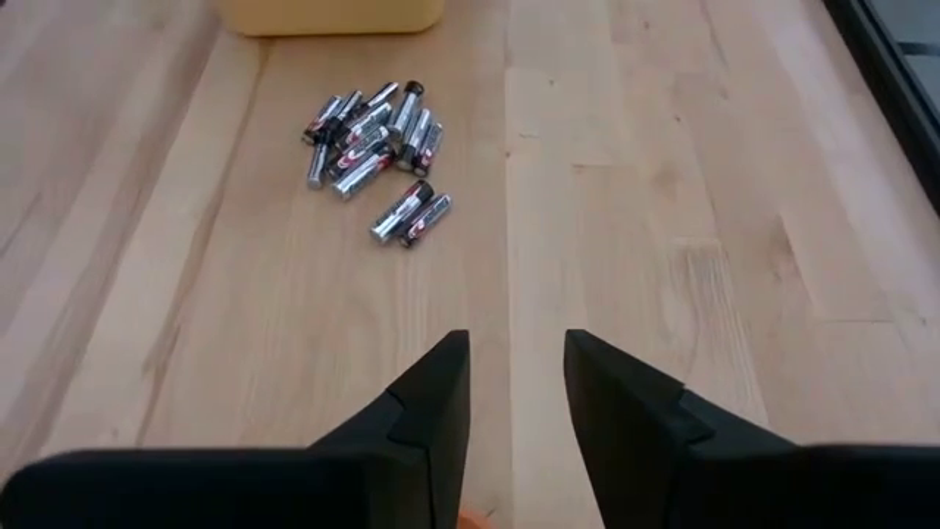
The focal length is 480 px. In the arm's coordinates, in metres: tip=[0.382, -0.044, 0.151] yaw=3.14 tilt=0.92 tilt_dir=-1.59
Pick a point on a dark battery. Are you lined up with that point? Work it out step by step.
Dark battery: at (422, 162)
Spot straight below the gripper: (484, 464)
Error right in the picture ≈ -0.040 m
Error up in the picture ≈ 0.187 m
Picture right, in the arm's axes = (cos(yaw), sin(yaw)) = (cos(3.14), sin(3.14)) = (-1.000, 0.002)
Picture up, in the arm's axes = (-sin(yaw), cos(yaw)) = (-0.002, -1.000)
Move = error right · picture right + error up · picture up = -0.040 · (-1.000, 0.002) + 0.187 · (-0.002, -1.000) = (0.040, -0.187) m
Goal = tip + move = (0.382, -0.044) + (0.040, -0.187) = (0.422, -0.231) m
Length of the move = √(0.040² + (-0.187)²) = 0.191 m
Lined up (within 0.02 m)? 0.191 ≥ 0.02, so no
